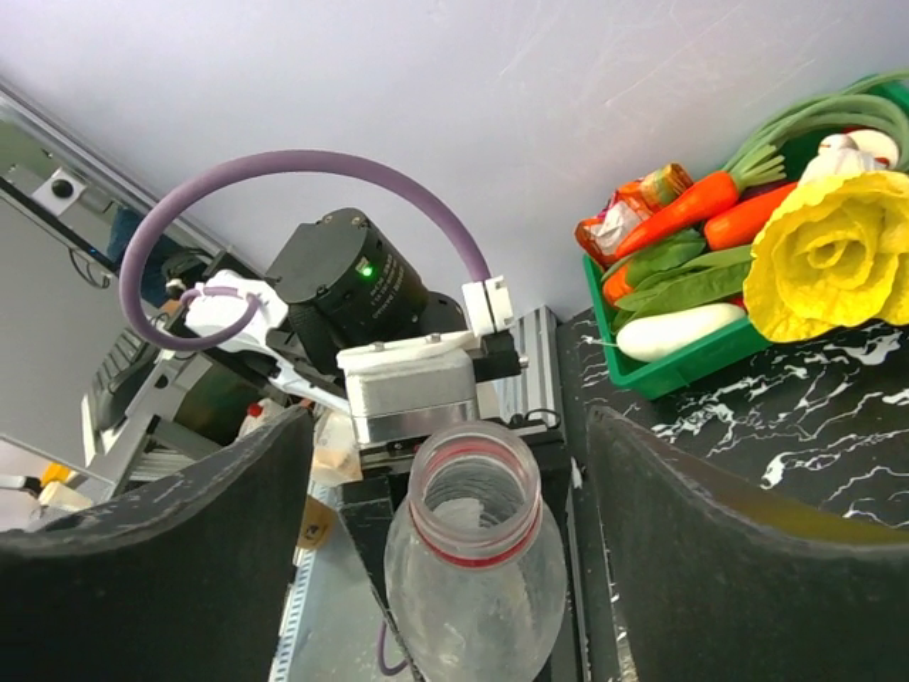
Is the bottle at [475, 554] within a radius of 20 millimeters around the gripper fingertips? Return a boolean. false
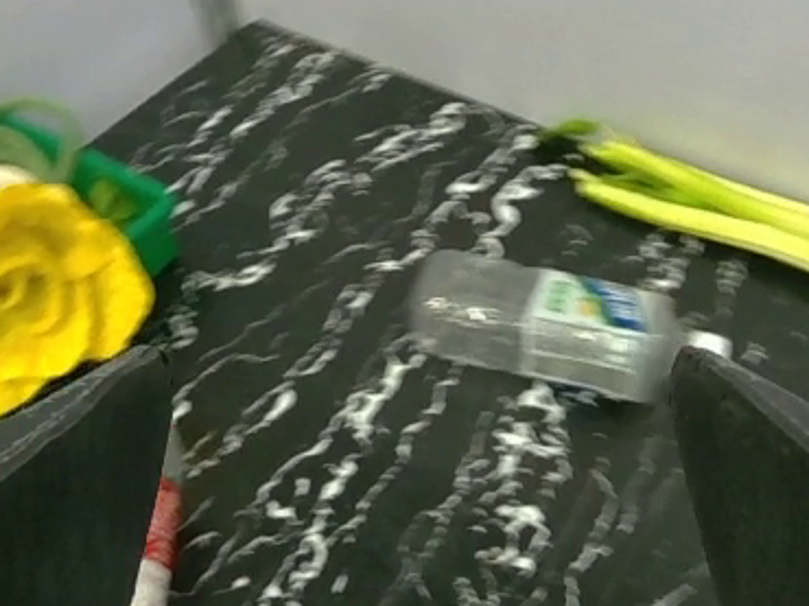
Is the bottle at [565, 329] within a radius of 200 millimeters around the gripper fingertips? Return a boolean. false
